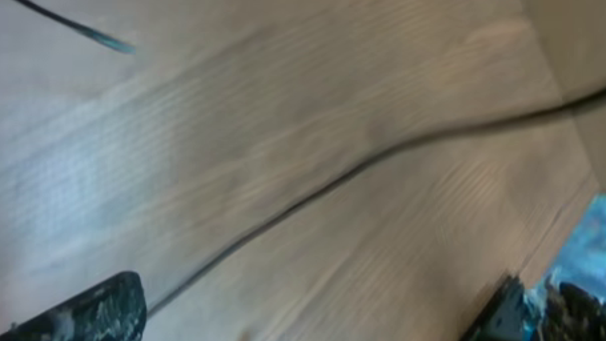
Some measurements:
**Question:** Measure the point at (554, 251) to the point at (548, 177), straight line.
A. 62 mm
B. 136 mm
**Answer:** B.

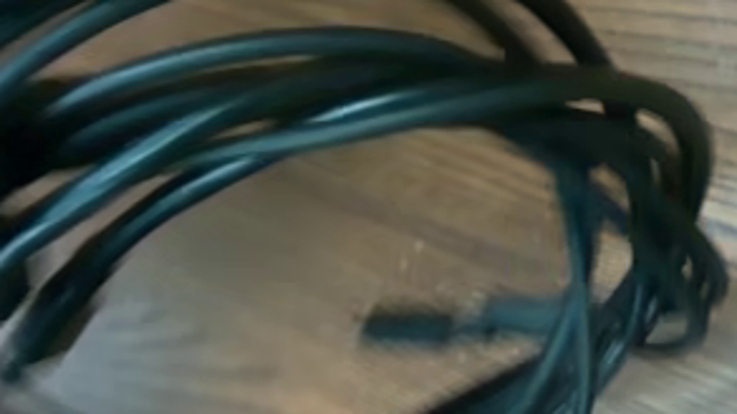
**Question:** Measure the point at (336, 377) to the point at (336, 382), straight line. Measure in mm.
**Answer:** 2 mm.

